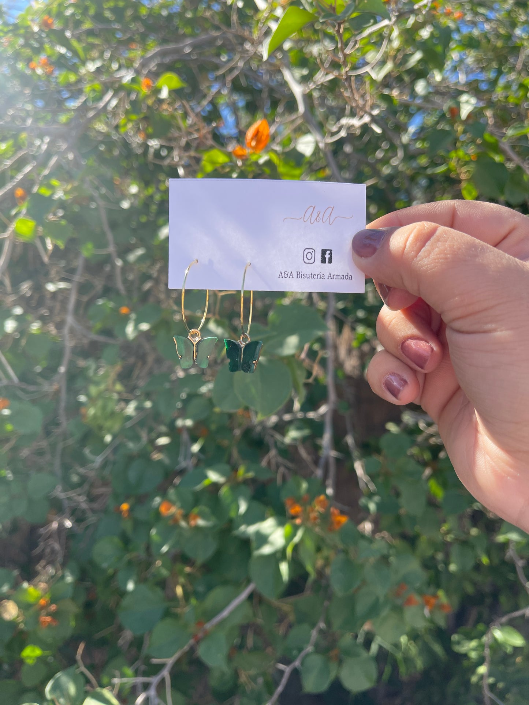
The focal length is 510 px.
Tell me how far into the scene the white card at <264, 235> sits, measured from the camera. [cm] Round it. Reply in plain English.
23 centimetres or so.

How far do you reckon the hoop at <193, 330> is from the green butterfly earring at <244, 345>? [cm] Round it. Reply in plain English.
Around 3 centimetres.

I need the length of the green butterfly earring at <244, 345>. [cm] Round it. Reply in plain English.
Probably 5 centimetres.

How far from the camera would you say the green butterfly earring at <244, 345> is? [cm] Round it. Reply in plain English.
It's roughly 22 centimetres from the lens.

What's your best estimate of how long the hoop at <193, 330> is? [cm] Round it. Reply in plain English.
around 4 centimetres

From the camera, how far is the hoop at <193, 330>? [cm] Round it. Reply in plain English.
Its depth is about 23 centimetres.

